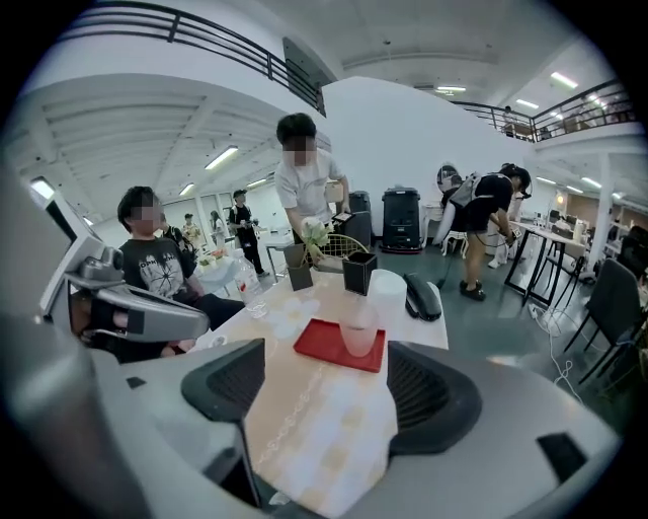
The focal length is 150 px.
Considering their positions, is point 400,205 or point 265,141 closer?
point 400,205

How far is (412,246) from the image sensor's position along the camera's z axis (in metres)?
2.288

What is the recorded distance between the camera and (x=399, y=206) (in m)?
2.154

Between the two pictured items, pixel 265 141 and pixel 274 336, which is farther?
pixel 265 141

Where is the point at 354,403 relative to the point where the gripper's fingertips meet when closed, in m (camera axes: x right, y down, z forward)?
(0.060, 0.188, 0.098)

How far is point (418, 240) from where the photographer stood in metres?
2.235

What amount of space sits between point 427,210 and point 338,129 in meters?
2.381

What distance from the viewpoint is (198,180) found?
3487 mm

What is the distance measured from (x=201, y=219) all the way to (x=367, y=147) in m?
5.309

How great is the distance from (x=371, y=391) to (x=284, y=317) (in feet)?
1.029

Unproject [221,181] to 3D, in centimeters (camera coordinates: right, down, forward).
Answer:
(-332.9, -264.3, 404.4)

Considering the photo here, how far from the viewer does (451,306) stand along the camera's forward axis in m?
1.154

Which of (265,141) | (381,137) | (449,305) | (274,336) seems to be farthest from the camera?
(265,141)

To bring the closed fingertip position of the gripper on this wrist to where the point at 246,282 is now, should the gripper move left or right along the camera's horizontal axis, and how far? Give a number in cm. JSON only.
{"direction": "left", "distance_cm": 21.4}

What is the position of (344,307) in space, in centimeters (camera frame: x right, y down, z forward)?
(6.2, 13.4, 45.2)

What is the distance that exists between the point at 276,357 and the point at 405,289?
33.9 cm

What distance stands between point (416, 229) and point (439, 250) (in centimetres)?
60.7

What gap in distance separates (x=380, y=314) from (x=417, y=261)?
2.136 meters

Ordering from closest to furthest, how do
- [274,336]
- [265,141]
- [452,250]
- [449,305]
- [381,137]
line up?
1. [274,336]
2. [449,305]
3. [452,250]
4. [381,137]
5. [265,141]

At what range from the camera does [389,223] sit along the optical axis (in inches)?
91.22

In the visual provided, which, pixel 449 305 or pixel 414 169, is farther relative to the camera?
pixel 414 169

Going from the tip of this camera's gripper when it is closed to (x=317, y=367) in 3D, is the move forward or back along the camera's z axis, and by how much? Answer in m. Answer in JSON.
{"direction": "forward", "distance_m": 0.179}

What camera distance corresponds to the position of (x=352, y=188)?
9.521ft

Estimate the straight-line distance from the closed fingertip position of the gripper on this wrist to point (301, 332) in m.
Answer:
0.311

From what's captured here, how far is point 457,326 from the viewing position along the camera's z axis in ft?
3.099

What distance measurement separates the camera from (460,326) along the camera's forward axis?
93.6 centimetres

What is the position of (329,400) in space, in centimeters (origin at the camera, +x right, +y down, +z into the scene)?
(0.9, 24.3, 21.6)
